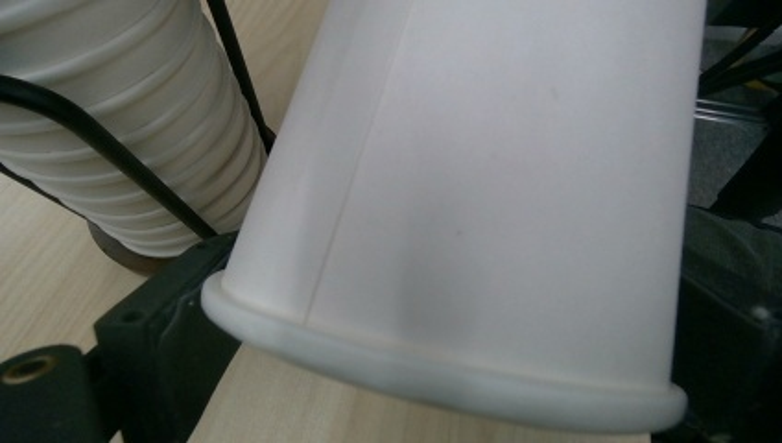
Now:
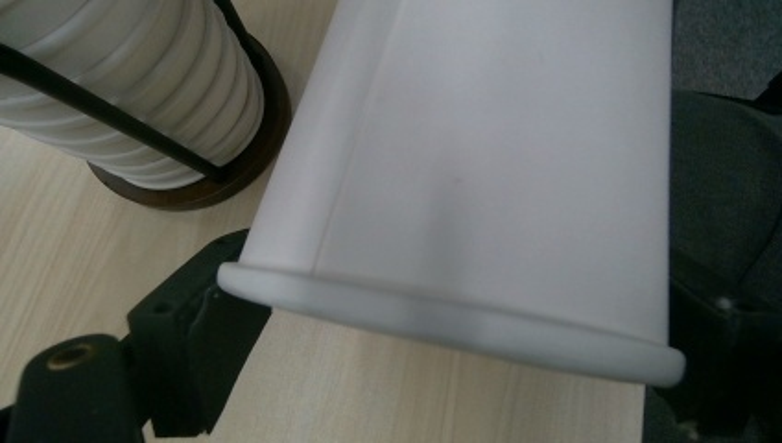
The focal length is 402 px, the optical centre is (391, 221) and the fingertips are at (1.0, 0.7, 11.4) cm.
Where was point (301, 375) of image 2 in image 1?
out of view
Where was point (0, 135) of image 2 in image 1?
[10, 196]
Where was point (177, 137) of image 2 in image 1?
[190, 202]
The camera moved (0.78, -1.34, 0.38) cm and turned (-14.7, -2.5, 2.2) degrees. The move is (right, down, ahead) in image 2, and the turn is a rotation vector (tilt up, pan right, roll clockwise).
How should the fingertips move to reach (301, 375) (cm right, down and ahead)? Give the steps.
Same point in image 1: out of view, so can't triangulate
Depth: about 18.7 cm
Right of the camera = (x - centre x) * depth / focal length = (301 - 391) * 18.7 / 402 = -4.2 cm
Down from the camera = (y - centre y) * depth / focal length = (375 - 221) * 18.7 / 402 = 7.2 cm
From the fingertips = (right, down, depth) - fingertips = (-4.2, 7.2, 18.7) - (1.0, 0.7, 11.4) = (-5.2, 6.5, 7.3) cm
If I closed now, would that point be between the fingertips? no
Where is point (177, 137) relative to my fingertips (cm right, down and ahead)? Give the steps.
Same point in image 1: (190, 202)
Lens distortion: small
Corrected for the turn = (190, 202) rotated by (14.7, 2.5, -2.2) degrees = (201, 104)
Shift in y = 104 - 137 = -33 px
Pixels from centre = 104 - 221 = -117 px
Depth = (focal length * move down - pixels from centre * move ahead) / shift = (402 * (-1.34) - (-117) * 0.38) / (-33) = (-538.68 - (-44.46)) / (-33) = -494.22 / (-33) = 15.0 cm
Right of the camera = (x - centre x) * depth / focal length = (177 - 391) * 15.0 / 402 = -8.0 cm
Down from the camera = (y - centre y) * depth / focal length = (137 - 221) * 15.0 / 402 = -3.1 cm
From the fingertips = (right, down, depth) - fingertips = (-8.0, -3.1, 15.0) - (1.0, 0.7, 11.4) = (-9.0, -3.8, 3.6) cm
If I closed now, would that point be between the fingertips? no
